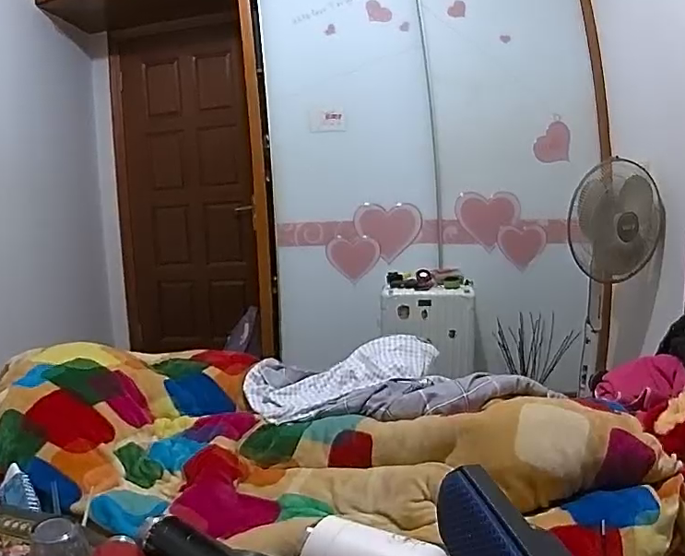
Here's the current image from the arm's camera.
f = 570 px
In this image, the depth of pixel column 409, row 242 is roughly 233 cm.
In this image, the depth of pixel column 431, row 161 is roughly 229 cm.
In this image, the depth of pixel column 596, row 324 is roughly 200 cm.
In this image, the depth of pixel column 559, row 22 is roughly 218 cm.
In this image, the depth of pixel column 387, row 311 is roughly 205 cm.
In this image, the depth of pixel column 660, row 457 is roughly 82 cm.
